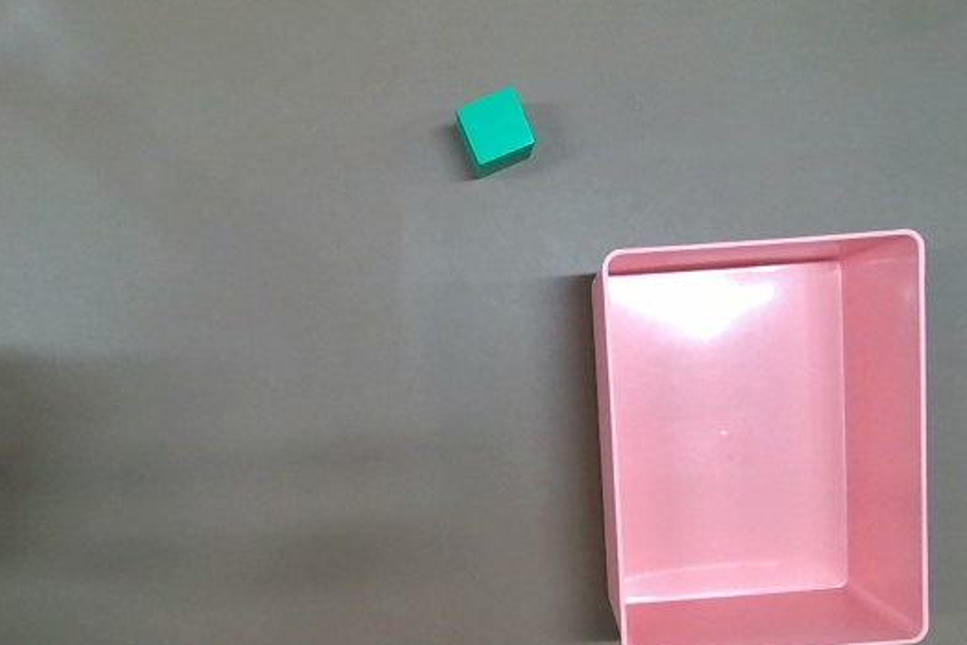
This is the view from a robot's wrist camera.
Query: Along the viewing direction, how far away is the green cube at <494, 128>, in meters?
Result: around 0.575 m
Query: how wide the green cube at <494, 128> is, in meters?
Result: around 0.052 m
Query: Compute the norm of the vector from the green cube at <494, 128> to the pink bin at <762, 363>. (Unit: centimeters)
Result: around 30.8 cm
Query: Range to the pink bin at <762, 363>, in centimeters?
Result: around 63.1 cm
